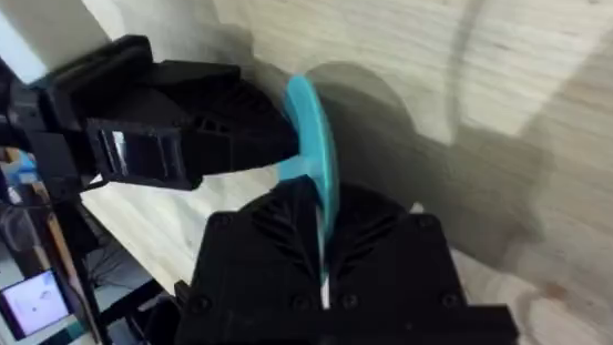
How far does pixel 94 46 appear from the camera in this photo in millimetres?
231

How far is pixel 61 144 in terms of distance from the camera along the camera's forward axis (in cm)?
20.3

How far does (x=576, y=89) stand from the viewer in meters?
0.140

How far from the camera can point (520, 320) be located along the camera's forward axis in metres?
0.198

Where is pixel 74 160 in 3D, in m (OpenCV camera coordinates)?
(-0.117, -0.006, 0.208)

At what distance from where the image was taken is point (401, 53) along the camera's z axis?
0.181 metres

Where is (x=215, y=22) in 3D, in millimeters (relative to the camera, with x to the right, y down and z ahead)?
(-59, -98, 263)

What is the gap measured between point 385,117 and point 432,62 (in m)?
0.038

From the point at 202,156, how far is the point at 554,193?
163mm

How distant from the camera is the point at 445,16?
0.529 ft

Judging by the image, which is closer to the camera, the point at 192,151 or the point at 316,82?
the point at 192,151

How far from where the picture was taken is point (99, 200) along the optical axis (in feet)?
2.103

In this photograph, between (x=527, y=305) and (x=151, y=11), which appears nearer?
(x=527, y=305)

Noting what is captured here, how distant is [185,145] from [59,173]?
0.070m

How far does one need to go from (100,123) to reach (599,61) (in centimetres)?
21.0

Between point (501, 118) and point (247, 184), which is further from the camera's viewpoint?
point (247, 184)

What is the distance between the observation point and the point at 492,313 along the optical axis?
113 mm
